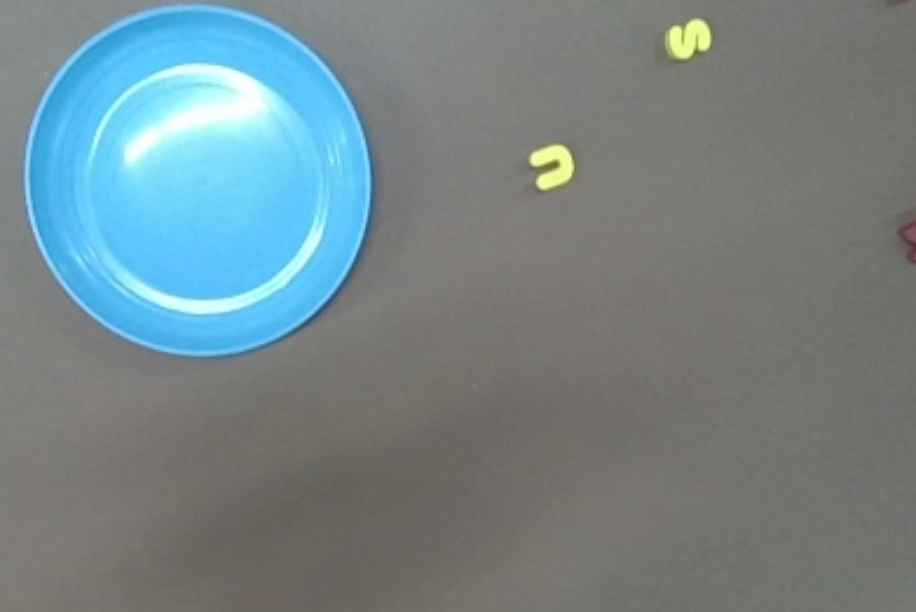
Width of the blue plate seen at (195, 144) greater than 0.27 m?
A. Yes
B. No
B.
